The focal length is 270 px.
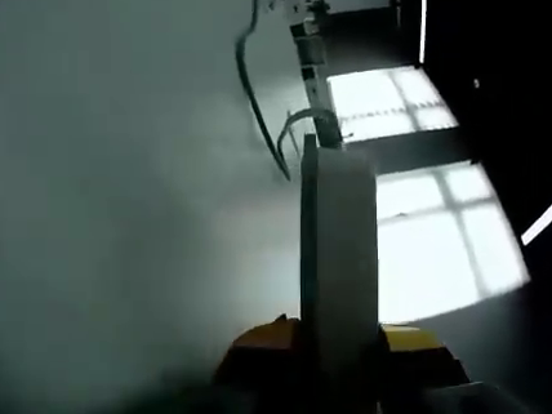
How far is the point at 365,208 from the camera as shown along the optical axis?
0.341 ft

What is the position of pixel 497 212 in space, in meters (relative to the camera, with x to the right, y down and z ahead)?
(2.582, 0.087, 2.423)

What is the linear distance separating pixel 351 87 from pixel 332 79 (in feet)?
1.452

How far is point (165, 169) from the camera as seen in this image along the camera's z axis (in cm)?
11.0

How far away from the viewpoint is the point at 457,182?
2801 mm

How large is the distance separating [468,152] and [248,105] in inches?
146.62

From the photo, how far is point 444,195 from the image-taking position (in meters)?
2.790

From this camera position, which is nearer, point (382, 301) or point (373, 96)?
point (382, 301)

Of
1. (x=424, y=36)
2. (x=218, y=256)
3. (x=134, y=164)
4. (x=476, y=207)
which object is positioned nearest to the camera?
(x=134, y=164)

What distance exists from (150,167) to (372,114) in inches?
162.87

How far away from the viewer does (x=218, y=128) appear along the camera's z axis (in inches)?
6.79

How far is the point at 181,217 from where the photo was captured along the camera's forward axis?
0.118m

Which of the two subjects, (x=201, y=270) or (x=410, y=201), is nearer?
(x=201, y=270)

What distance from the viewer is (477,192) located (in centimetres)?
263.7

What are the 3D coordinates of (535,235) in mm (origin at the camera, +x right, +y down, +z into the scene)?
(2380, 306, 1648)

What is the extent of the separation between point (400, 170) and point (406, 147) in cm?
40.1

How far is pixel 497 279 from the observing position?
210.9 centimetres

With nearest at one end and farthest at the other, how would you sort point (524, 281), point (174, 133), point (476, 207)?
1. point (174, 133)
2. point (524, 281)
3. point (476, 207)

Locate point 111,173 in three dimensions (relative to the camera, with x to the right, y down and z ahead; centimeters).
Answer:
(-5.6, -1.0, 7.8)

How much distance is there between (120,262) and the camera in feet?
0.251

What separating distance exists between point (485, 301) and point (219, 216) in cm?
304.8

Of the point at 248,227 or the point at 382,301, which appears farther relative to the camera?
the point at 382,301

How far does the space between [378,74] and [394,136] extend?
1.615 meters
